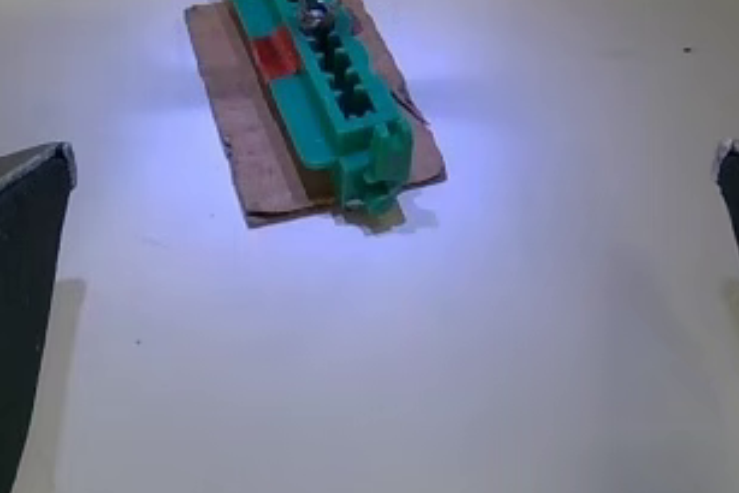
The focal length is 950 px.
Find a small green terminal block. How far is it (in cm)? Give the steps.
Position in the image: (343, 119)
Edge pixels: (269, 89), (357, 39)
Size in the image = √((357 - 269)² + (89 - 39)²) = 101 px
True size ≈ 1.3 cm
Depth = focal length · true size / size in the image = 950 · 1.3 / 101 = 12.2 cm
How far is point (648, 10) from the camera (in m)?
0.138
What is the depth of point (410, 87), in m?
0.128
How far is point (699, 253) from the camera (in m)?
0.111
